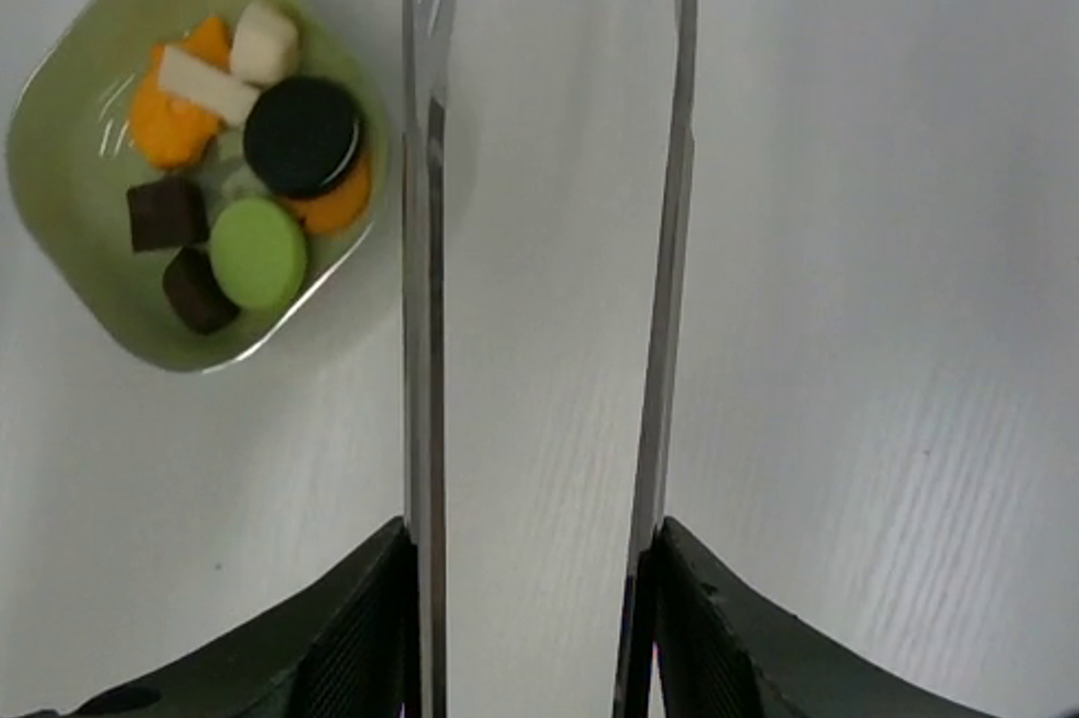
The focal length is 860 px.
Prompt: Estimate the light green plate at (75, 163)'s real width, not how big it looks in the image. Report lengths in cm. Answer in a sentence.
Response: The physical width of the light green plate at (75, 163) comes out to 14.0 centimeters.

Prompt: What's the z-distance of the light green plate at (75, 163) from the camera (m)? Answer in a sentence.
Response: The camera sees the light green plate at (75, 163) at a depth of 0.352 meters.

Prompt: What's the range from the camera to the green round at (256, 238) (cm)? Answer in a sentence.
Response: From the viewpoint of this photo, the green round at (256, 238) is 33.5 centimeters away.

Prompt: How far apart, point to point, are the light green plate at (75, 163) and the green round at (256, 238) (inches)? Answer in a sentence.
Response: From the light green plate at (75, 163) to the green round at (256, 238) it is 3.5 inches.

